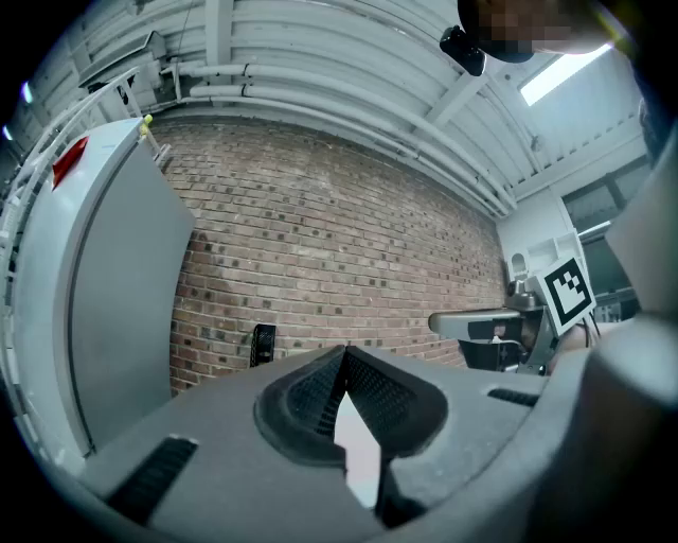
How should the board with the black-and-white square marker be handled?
Hold it by its edges and keep the printed pattern clean and uncovered.

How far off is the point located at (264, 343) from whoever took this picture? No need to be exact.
Around 66 cm

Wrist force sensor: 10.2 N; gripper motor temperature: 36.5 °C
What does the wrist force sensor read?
10.2 N

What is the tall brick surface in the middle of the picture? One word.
Wall

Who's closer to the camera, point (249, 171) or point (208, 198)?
Point (208, 198)

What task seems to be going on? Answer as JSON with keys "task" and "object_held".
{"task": "unclear, possibly setting up or moving the gripper", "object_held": null}

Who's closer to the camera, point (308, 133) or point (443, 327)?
Point (443, 327)

